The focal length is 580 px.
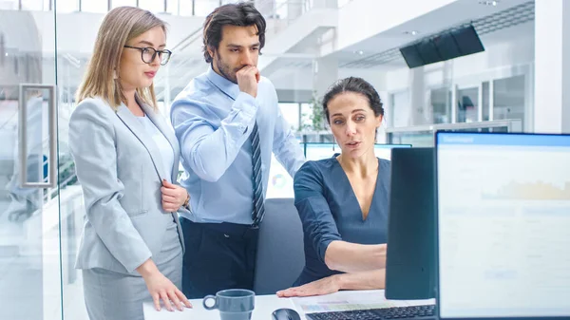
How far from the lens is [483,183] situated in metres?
0.96

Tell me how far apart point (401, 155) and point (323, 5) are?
8590mm

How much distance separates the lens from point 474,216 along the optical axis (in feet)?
3.14

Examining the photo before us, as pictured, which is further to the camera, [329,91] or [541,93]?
[541,93]

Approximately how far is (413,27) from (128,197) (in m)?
6.61

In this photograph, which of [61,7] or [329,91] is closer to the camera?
[329,91]

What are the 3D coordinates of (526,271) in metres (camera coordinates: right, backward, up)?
(0.41, -0.98, -0.19)

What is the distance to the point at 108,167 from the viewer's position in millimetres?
1463

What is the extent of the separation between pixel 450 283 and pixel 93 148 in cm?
94

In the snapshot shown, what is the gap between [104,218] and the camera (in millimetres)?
1462

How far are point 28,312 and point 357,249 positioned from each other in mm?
1740

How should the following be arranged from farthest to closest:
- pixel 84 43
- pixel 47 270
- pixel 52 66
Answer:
1. pixel 84 43
2. pixel 47 270
3. pixel 52 66

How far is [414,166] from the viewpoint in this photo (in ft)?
3.65

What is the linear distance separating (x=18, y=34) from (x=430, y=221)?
1.96 meters

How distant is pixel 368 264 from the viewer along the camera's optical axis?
4.50ft

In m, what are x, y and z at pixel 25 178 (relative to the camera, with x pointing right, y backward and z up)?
(-0.83, -1.85, -0.06)

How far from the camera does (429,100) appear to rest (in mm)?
10812

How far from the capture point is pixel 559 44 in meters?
3.00

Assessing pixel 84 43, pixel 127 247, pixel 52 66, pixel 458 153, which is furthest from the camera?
pixel 84 43

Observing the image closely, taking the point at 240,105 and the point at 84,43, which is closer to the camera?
the point at 240,105

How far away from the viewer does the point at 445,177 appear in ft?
3.08

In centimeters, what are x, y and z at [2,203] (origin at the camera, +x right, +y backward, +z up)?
(-115, -237, -18)

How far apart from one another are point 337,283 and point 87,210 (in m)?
0.69
